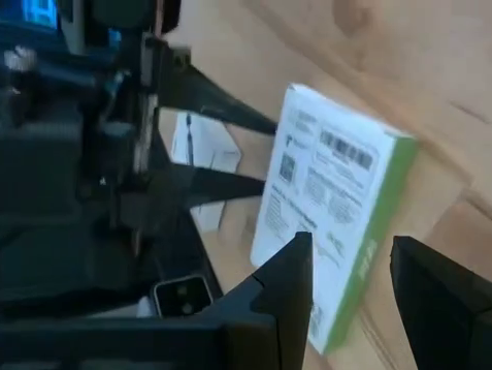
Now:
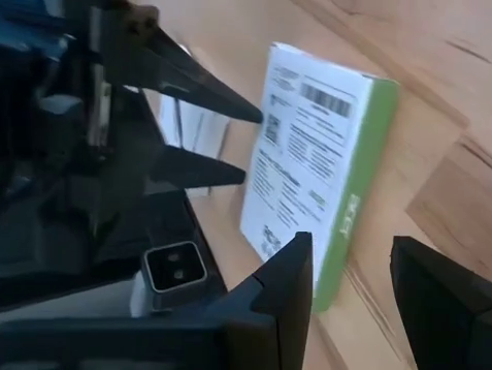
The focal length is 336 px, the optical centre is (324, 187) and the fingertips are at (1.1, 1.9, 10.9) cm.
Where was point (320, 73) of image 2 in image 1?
[340, 124]
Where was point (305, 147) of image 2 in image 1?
[323, 191]
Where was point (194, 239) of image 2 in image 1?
[203, 272]
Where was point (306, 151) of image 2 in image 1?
[324, 195]
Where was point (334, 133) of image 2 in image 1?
[354, 182]
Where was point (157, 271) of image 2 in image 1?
[167, 305]
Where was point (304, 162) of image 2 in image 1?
[322, 205]
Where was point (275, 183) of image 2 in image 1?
[290, 221]
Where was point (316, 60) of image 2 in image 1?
[335, 109]
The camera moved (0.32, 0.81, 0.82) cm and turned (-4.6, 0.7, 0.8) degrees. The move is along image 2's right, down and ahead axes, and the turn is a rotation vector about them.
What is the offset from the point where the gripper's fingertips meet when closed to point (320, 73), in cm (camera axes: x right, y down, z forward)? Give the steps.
Match in image 1: (340, 124)
Lens distortion: small
Corrected for the turn = (340, 124) rotated by (4.6, -0.7, -0.8) degrees = (335, 95)
Disparity in y = 95 - 73 = 22 px
Pixels from centre = 95 - 187 = -92 px
Depth = (focal length * move down - pixels from centre * move ahead) / disparity = (336 * 0.81 - (-92) * 0.82) / 22 = (272.16 - (-75.44)) / 22 = 347.6 / 22 = 15.8 cm
Right of the camera = (x - centre x) * depth / focal length = (320 - 324) * 15.8 / 336 = -0.2 cm
Down from the camera = (y - centre y) * depth / focal length = (73 - 187) * 15.8 / 336 = -5.4 cm
From the fingertips = (right, down, depth) - fingertips = (-0.2, -5.4, 15.8) - (1.1, 1.9, 10.9) = (-1.3, -7.3, 4.9) cm
Would closing now pinch that exact spot? no
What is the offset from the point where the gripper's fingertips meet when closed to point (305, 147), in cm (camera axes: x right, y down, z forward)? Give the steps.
Match in image 1: (323, 191)
Lens distortion: small
Corrected for the turn = (323, 191) rotated by (4.6, -0.7, -0.8) degrees = (319, 164)
Disparity in y = 164 - 147 = 17 px
Pixels from centre = 164 - 187 = -23 px
Depth = (focal length * move down - pixels from centre * move ahead) / disparity = (336 * 0.81 - (-23) * 0.82) / 17 = (272.16 - (-18.86)) / 17 = 291.02 / 17 = 17.1 cm
Right of the camera = (x - centre x) * depth / focal length = (305 - 324) * 17.1 / 336 = -1.0 cm
Down from the camera = (y - centre y) * depth / focal length = (147 - 187) * 17.1 / 336 = -2.0 cm
From the fingertips = (right, down, depth) - fingertips = (-1.0, -2.0, 17.1) - (1.1, 1.9, 10.9) = (-2.1, -3.9, 6.2) cm
Would closing now pinch that exact spot? no
